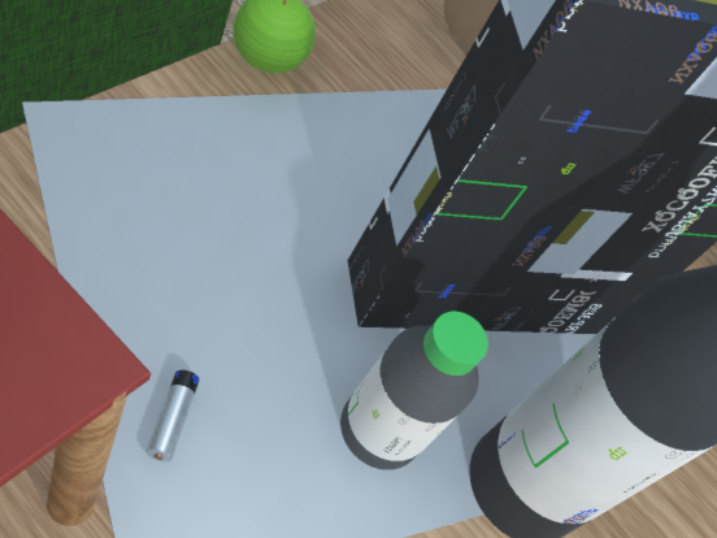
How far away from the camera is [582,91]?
16.33 inches

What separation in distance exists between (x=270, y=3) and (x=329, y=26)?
97 mm

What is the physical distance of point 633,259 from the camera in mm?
558

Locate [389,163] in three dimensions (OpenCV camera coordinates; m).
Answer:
(0.022, -0.078, 0.670)

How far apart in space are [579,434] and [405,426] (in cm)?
9.2

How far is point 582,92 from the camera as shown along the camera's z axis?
1.364 ft

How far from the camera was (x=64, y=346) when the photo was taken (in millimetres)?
352

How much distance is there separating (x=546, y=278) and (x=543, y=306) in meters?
0.04

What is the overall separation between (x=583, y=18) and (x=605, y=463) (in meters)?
0.21

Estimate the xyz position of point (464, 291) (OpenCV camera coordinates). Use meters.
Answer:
(0.065, 0.014, 0.563)

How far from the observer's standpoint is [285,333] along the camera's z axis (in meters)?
0.56

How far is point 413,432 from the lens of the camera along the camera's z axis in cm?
49.2

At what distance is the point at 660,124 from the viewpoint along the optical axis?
0.44 meters

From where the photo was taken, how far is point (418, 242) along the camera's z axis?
0.51 m

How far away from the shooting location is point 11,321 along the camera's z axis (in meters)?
0.35

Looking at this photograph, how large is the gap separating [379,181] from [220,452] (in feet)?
0.79

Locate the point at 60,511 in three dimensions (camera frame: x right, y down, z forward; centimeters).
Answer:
(-14.5, 11.8, 44.9)
